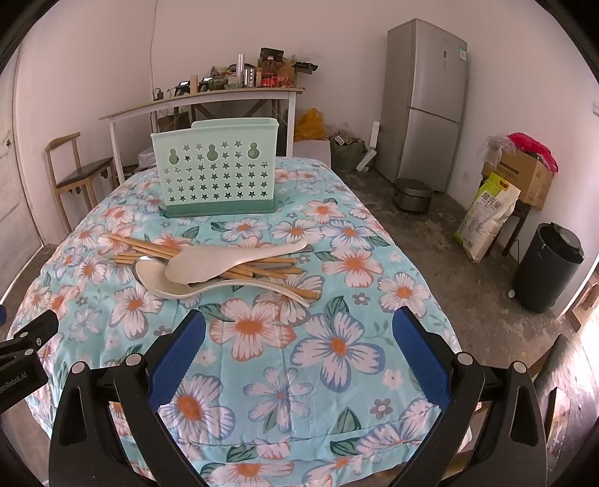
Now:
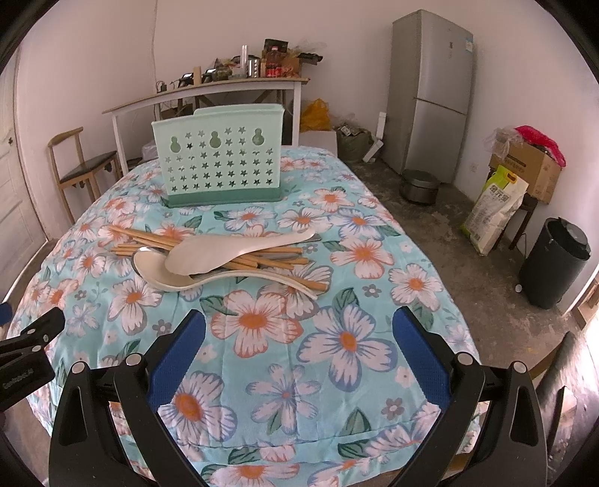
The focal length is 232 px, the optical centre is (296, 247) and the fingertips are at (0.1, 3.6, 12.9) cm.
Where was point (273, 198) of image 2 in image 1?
[268, 210]
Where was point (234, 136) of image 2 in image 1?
[230, 150]
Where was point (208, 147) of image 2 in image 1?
[205, 160]
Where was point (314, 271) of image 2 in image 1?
[306, 280]
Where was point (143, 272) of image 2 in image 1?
[144, 281]
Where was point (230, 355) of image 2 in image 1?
[228, 359]
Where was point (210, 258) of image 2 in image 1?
[207, 268]
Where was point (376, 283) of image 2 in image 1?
[365, 291]
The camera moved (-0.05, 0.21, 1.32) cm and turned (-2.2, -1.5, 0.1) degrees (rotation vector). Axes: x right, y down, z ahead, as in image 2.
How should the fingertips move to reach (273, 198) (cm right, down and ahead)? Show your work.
Same point in image 1: (268, 210)
Lens distortion: small
With the camera's turn undone = (268, 210) rotated by (2.2, 1.5, -0.1) degrees = (274, 201)
Shift in y = 201 - 198 = 3 px, too small to triangulate
Estimated depth ≈ 34.8 cm
Right of the camera ≈ -3.5 cm
Down from the camera ≈ -7.5 cm
Offset = (right, down, depth) - fingertips = (-3.5, -7.5, 34.8) - (0.1, 3.6, 12.9) = (-3.6, -11.1, 21.9) cm
Between the fingers? no
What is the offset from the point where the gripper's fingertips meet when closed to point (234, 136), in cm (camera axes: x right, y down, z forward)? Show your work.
Same point in image 1: (230, 150)
Lens distortion: too large to triangulate
Estimated depth ≈ 27.3 cm
Right of the camera ≈ -8.2 cm
Down from the camera ≈ -14.7 cm
Offset = (right, down, depth) - fingertips = (-8.2, -14.7, 27.3) - (0.1, 3.6, 12.9) = (-8.3, -18.3, 14.4) cm
Between the fingers? no
